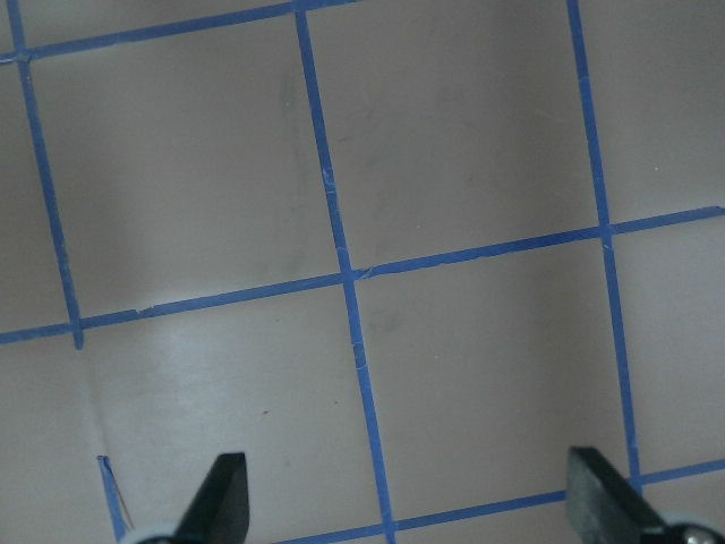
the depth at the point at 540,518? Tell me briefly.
About 50.0 centimetres.
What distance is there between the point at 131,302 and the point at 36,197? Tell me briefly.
I get 12.2 centimetres.
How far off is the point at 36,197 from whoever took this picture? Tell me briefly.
Estimated at 46.0 centimetres.
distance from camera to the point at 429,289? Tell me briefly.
47.9 centimetres, roughly.
